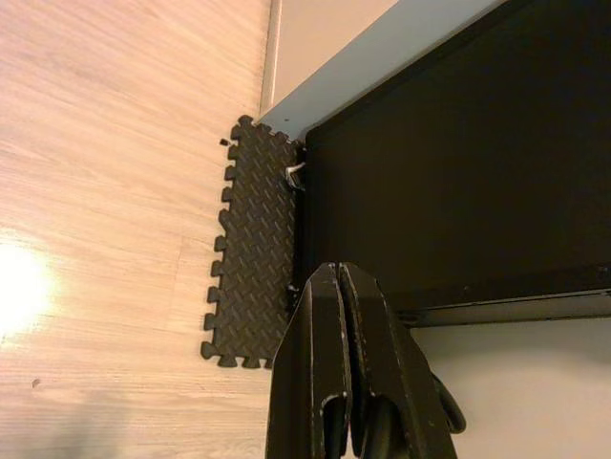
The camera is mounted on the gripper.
the black foam mat length estimate	56 cm
